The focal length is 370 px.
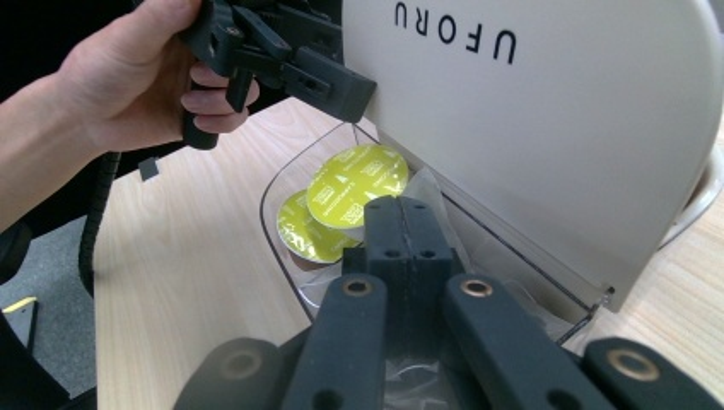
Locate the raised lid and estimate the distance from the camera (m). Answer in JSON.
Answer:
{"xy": [545, 128], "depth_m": 0.108}

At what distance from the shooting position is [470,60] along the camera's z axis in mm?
124

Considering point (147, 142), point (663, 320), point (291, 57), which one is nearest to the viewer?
point (291, 57)

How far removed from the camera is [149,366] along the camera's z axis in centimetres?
27.1

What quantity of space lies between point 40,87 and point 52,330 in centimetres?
139.5

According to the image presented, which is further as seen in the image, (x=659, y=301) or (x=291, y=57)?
(x=659, y=301)

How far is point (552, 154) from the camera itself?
0.355 ft

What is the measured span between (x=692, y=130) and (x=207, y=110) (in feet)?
0.77

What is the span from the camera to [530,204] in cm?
12.3

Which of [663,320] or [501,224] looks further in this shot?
[663,320]

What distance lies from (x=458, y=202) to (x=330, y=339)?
4.47 inches

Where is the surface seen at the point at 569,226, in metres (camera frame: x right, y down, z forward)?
(0.063, 0.006, 0.112)

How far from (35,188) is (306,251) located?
0.21 m

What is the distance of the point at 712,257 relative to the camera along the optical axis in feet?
0.79

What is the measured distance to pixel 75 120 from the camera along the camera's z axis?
0.23 m

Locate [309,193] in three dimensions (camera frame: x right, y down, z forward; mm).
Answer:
(-26, -6, 194)

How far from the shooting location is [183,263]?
33.9cm

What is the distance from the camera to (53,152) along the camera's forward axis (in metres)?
0.24
